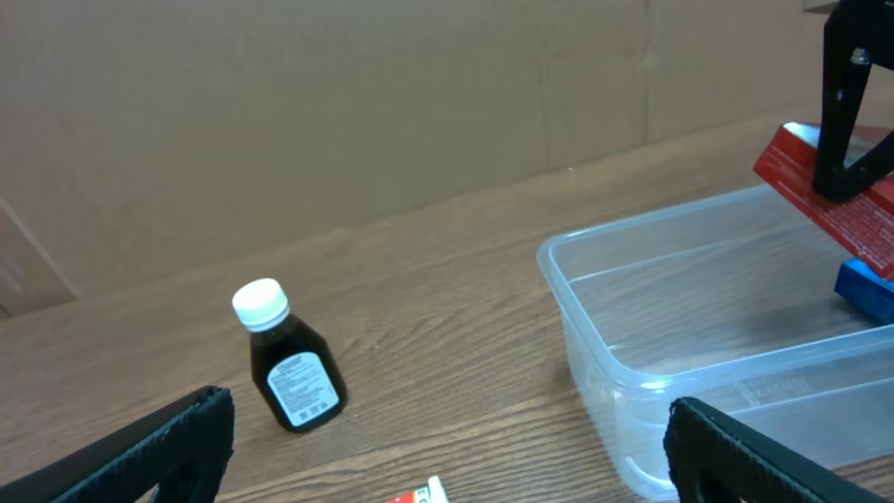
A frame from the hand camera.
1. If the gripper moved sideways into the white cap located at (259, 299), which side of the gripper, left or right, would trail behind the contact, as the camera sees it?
Right.
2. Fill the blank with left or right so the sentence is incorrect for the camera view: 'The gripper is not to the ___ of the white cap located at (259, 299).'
Right.
